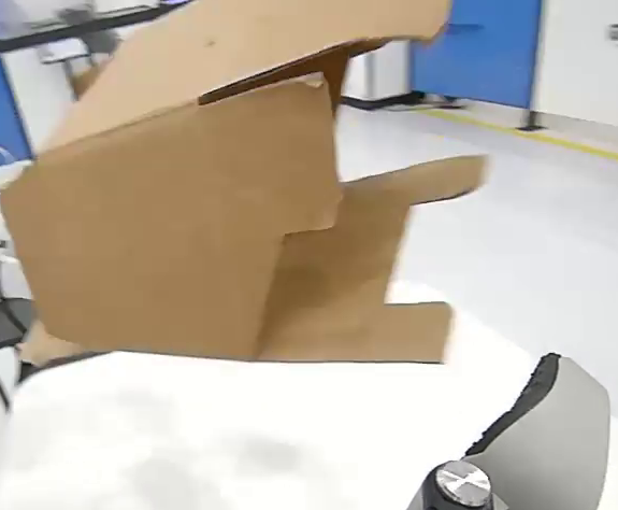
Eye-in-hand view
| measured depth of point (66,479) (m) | 0.5 |
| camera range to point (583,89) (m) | 3.5 |
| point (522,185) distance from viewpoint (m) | 2.8 |
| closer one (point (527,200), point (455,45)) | point (527,200) |
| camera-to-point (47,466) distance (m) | 0.5 |
